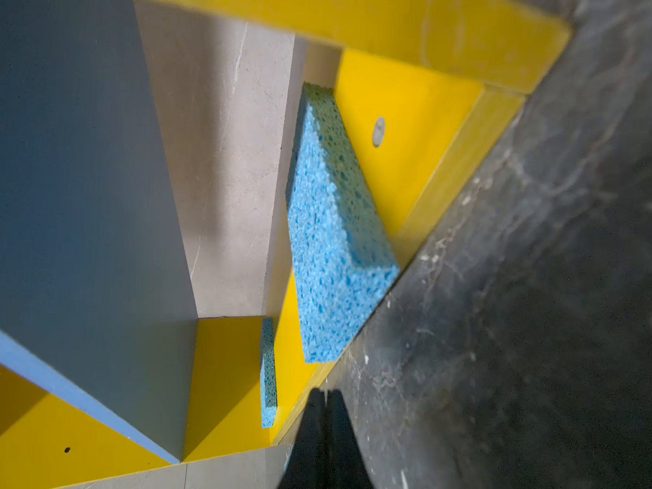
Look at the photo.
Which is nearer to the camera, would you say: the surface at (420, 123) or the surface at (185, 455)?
The surface at (420, 123)

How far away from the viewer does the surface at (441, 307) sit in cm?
8.4 cm

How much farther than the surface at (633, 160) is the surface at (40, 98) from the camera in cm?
6.4 cm

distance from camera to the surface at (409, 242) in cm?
9.2 cm

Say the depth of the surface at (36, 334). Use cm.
10.3 cm

